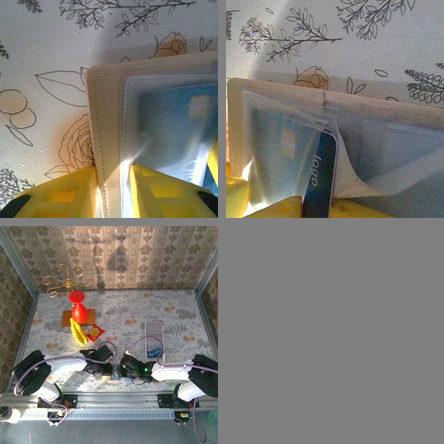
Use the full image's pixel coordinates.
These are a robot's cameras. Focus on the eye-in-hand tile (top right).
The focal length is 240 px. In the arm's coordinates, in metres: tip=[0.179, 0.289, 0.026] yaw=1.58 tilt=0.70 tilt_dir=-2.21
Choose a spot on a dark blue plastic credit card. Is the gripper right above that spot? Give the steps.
Dark blue plastic credit card: pixel (320, 176)
Spot straight below the gripper: (314, 209)
Gap right in the picture ≈ 0.005 m
Gap up in the picture ≈ 0.014 m
Picture right, in the arm's axes = (cos(yaw), sin(yaw)) = (cos(1.58), sin(1.58)) = (-0.009, 1.000)
Picture up, in the arm's axes = (-sin(yaw), cos(yaw)) = (-1.000, -0.009)
Move = gap right * picture right + gap up * picture up = 0.005 * (-0.009, 1.000) + 0.014 * (-1.000, -0.009) = (-0.014, 0.005) m
Goal = tip + move = (0.179, 0.289) + (-0.014, 0.005) = (0.165, 0.294) m
Length of the move = sqrt((-0.014)^2 + 0.005^2) = 0.015 m
Lined up (within 0.02 m)? 0.015 < 0.02, so yes
